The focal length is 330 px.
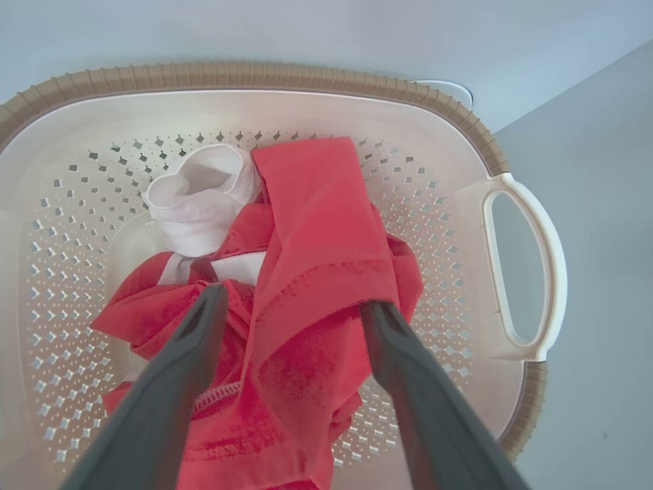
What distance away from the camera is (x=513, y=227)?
0.446 metres

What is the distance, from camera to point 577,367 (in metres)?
0.457

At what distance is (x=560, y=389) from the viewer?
1.444 ft

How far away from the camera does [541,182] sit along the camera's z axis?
1.597 feet

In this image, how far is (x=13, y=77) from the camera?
0.539 ft

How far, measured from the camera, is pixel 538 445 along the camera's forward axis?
41.0 centimetres

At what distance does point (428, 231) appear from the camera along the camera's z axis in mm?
224
